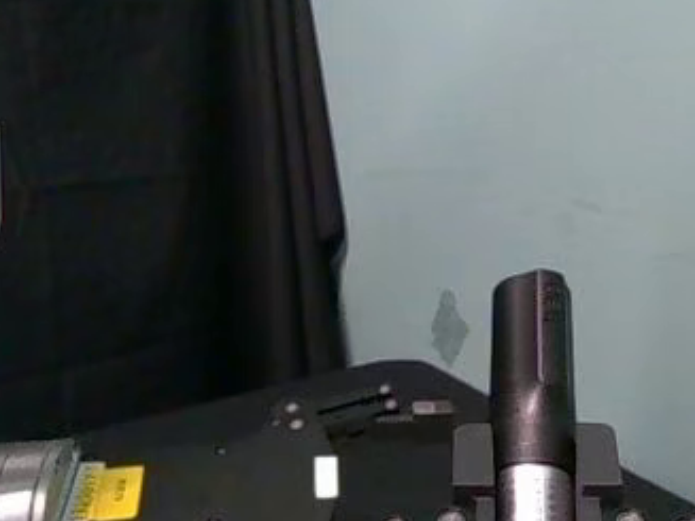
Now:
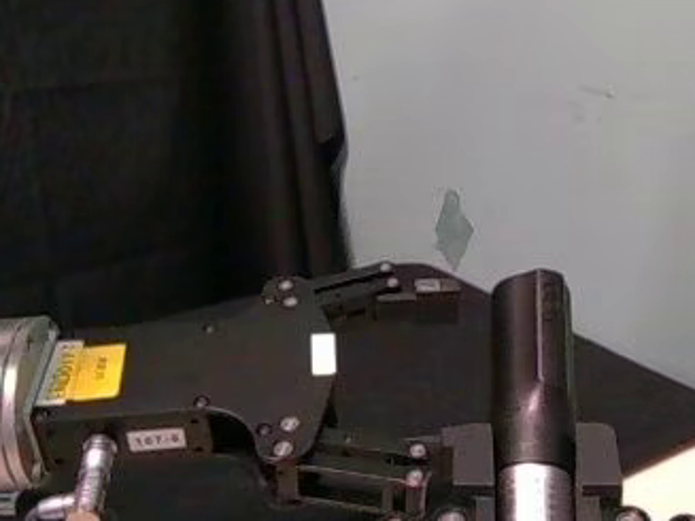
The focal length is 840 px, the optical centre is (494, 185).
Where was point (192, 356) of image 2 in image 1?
[205, 478]
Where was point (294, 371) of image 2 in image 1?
[298, 492]
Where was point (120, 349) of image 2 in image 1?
[138, 471]
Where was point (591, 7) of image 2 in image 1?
[582, 128]
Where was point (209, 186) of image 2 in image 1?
[212, 279]
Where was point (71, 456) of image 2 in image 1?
out of view
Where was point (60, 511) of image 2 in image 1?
out of view
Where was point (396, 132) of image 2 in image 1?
[396, 232]
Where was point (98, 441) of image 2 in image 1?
out of view
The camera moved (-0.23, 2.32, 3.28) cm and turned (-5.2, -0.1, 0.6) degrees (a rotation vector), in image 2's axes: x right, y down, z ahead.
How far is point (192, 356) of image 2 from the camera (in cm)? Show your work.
Same point in image 1: (205, 478)
Lens distortion: small
Without the rotation = (205, 478) rotated by (5.2, 0.1, -0.6) degrees = (217, 398)
Parallax in y = 398 - 356 = 42 px
Pixels from centre = 398 - 185 = 213 px
Depth = (focal length · move down - pixels from centre · move ahead) / parallax = (840 · 2.32 - 213 · 3.28) / 42 = (1948.8 - 698.64) / 42 = 1250.16 / 42 = 29.8 cm
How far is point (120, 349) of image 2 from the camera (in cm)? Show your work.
Same point in image 1: (138, 471)
Lens distortion: small
Without the rotation = (138, 471) rotated by (5.2, 0.1, -0.6) degrees = (152, 392)
Parallax in y = 392 - 349 = 43 px
Pixels from centre = 392 - 185 = 207 px
Depth = (focal length · move down - pixels from centre · move ahead) / parallax = (840 · 2.32 - 207 · 3.28) / 43 = (1948.8 - 678.96) / 43 = 1269.84 / 43 = 29.5 cm
